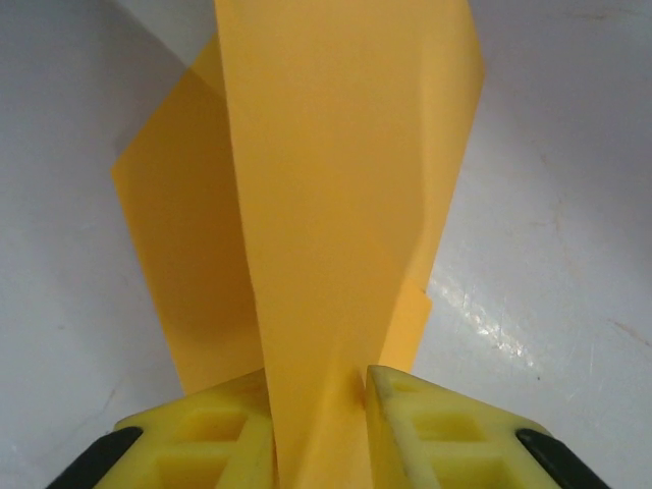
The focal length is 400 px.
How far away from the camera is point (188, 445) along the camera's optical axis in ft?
0.20

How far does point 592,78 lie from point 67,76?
20.3 centimetres

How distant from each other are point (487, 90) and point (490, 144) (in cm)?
2.6

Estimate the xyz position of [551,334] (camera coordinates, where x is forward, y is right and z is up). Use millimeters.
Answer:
(126, 72, -29)

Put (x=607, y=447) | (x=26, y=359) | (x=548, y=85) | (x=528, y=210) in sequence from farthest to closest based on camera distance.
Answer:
1. (x=548, y=85)
2. (x=528, y=210)
3. (x=607, y=447)
4. (x=26, y=359)

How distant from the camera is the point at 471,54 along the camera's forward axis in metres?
0.16

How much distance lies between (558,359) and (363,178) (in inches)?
3.28

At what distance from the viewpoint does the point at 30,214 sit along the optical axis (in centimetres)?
10.6

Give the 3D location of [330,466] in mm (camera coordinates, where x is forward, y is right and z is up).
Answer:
(83, 1, -46)

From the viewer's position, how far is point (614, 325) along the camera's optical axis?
0.13m

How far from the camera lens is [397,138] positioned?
0.405 ft

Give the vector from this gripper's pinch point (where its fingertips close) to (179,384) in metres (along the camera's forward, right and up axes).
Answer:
(0.005, -0.037, -0.001)

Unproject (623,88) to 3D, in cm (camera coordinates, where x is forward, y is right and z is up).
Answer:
(17.5, 13.3, 6.9)

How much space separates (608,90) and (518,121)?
0.06 m

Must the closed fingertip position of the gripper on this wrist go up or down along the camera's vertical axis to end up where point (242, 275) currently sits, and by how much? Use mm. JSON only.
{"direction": "up", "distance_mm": 25}

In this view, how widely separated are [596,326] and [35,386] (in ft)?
0.53

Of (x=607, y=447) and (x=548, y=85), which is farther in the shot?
(x=548, y=85)

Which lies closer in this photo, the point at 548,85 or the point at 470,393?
the point at 470,393

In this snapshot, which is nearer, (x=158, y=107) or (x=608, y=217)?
(x=158, y=107)

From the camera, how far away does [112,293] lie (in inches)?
4.06

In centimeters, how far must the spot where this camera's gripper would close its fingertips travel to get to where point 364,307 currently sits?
2.2

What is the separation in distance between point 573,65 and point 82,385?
216 millimetres

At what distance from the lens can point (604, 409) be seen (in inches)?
4.77

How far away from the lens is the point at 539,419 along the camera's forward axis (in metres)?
0.12

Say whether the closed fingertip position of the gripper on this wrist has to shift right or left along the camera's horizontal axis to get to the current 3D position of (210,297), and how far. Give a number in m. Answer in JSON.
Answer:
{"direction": "left", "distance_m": 0.031}

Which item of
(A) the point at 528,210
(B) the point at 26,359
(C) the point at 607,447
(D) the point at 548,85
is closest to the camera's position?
(B) the point at 26,359

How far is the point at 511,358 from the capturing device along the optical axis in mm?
121
